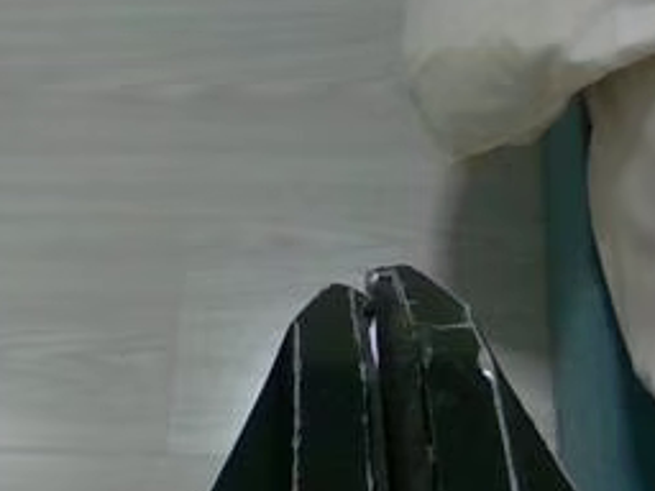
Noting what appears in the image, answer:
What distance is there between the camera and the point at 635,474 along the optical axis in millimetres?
538

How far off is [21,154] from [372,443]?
84.2 centimetres

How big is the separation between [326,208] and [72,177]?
0.703ft

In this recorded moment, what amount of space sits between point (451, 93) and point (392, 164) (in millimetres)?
351

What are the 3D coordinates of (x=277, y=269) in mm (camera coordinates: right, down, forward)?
(-38, 18, 833)

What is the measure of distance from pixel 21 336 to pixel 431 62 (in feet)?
1.540

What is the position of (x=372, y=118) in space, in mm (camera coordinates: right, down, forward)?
(39, -106, 863)

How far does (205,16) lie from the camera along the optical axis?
2.970 ft

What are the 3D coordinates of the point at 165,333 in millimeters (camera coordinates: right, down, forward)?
(-127, 69, 827)

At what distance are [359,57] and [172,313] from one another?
10.50 inches

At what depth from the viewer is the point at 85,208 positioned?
2.816 ft

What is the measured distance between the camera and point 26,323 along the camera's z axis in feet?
2.745

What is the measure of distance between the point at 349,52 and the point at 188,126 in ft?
0.495

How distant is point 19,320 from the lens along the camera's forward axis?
2.749 ft

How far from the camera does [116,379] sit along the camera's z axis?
2.692 feet

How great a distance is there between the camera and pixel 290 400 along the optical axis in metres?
0.083

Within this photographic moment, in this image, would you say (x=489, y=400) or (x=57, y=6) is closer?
(x=489, y=400)

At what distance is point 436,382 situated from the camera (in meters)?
0.081

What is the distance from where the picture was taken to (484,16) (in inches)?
18.14
